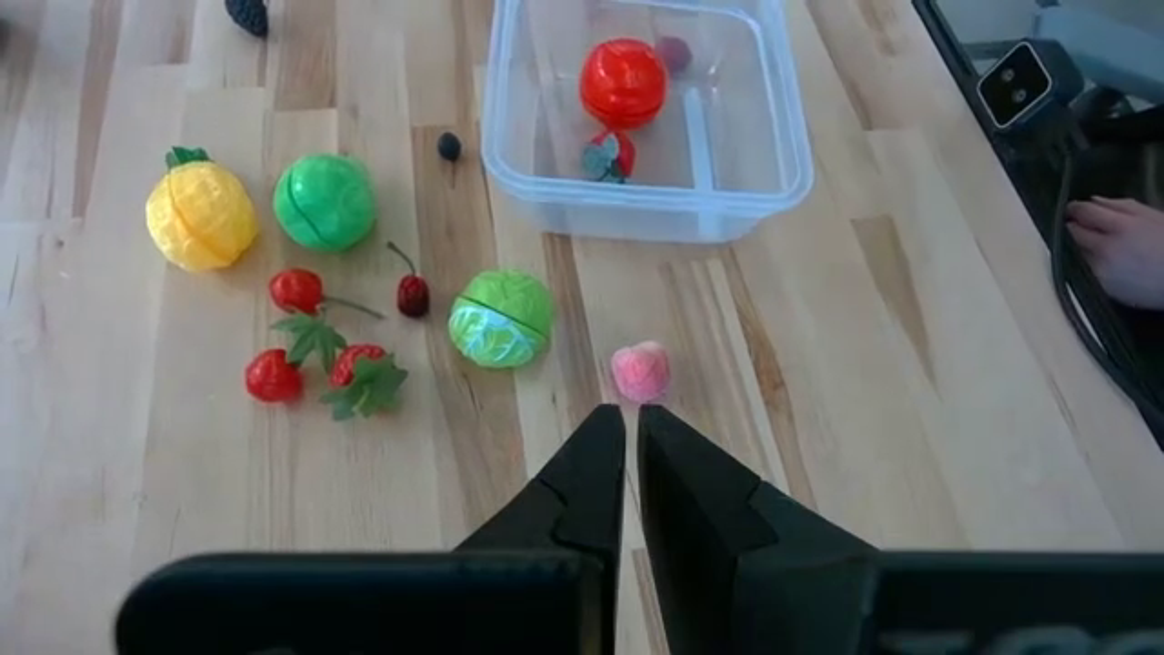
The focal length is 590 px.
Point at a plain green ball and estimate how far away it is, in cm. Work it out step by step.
Pixel: (324, 197)
Edges: (324, 155), (324, 250)
Size in the image = 250 − 155 = 95 px
Real size ≈ 4.9 cm
Depth = focal length × real size / size in the image = 590 × 4.9 / 95 = 30.4 cm
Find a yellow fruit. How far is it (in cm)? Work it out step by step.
Pixel: (200, 210)
Edges: (166, 255), (229, 173)
Size in the image = √((229 − 166)² + (255 − 173)²) = 103 px
Real size ≈ 5.2 cm
Depth = focal length × real size / size in the image = 590 × 5.2 / 103 = 29.8 cm
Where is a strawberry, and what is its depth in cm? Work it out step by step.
Pixel: (370, 379)
Edges: (351, 418), (379, 348)
Size in the image = √((379 − 351)² + (418 − 348)²) = 75 px
Real size ≈ 3.6 cm
Depth = focal length × real size / size in the image = 590 × 3.6 / 75 = 28.3 cm
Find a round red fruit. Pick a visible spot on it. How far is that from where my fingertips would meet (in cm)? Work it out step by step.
Where the fingertips would meet: pixel (641, 436), depth ≈ 11.0 cm
Round red fruit: pixel (273, 375), depth ≈ 28.4 cm
Forward = object depth − fingertip depth = 28.4 − 11.0 = 17.4 cm
Right of the fingertips ≈ -16.2 cm
Down from the fingertips ≈ 0.1 cm
Total distance = √(forward² + right² + down²) = √(17.4² + (-16.2)² + 0.1²) = 23.8 cm
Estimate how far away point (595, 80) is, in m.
0.36
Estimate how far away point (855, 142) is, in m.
0.41
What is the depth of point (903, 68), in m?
0.45
